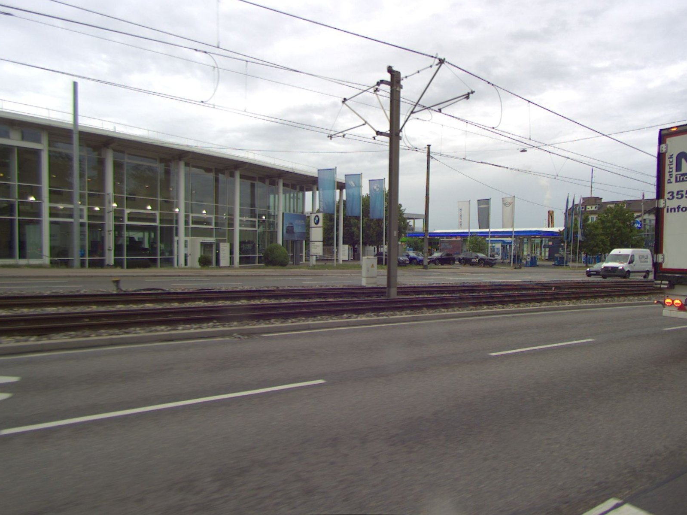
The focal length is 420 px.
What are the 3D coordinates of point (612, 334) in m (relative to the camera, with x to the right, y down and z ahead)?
(5.41, 1.50, 8.32)

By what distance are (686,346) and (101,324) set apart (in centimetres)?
1042

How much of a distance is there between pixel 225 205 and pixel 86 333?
108ft

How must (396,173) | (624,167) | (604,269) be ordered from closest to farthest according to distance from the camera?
(624,167), (396,173), (604,269)

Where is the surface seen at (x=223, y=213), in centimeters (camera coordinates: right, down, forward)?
(-1089, -381, 3864)

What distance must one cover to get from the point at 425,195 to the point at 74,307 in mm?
33327

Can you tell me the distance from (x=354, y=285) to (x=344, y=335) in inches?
389

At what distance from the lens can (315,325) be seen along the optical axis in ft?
29.5

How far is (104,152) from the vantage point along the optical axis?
2983 cm

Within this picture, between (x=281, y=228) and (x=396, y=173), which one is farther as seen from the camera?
(x=281, y=228)

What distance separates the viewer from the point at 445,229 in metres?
77.2

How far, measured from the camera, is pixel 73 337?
6.99 metres

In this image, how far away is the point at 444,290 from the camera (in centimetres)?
1740

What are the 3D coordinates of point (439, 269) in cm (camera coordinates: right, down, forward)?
(871, 101, 3802)

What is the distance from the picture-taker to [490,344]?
24.3ft

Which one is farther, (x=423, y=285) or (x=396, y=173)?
(x=423, y=285)

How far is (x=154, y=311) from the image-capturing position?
9.39 meters

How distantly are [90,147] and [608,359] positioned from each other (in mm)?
35424

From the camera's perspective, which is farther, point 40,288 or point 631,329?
point 40,288

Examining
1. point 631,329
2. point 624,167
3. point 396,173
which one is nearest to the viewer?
point 624,167

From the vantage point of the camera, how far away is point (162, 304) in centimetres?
1131

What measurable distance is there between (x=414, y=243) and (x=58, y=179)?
204 feet

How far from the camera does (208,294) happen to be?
42.4 feet
